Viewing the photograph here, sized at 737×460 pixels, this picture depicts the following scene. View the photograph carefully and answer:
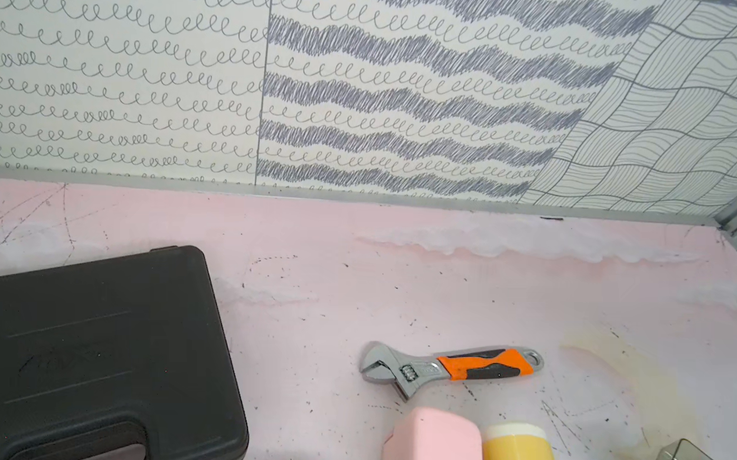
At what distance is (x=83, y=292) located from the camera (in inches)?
11.36

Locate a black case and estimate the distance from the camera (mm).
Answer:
(48, 402), 229 mm

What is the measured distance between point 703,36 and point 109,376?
2.296ft

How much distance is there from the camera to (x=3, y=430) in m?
0.210

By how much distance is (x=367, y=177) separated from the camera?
58.5 cm

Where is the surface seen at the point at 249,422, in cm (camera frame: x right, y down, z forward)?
(-10.6, 16.0, 32.6)

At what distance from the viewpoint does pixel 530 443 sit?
30.4cm

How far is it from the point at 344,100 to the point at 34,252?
0.385 meters

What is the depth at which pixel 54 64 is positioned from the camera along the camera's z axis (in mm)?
386

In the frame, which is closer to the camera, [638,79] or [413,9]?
[413,9]

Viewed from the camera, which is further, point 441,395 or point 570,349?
point 570,349

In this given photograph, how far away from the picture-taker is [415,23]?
1.496 ft

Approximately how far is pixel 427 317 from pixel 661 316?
0.322 m

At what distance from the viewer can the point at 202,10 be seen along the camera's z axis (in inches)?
15.49

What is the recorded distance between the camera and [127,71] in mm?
410

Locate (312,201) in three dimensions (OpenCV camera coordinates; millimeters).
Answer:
(-80, -35, 537)

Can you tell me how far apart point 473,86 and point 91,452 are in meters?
0.527

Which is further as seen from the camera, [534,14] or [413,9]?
[534,14]
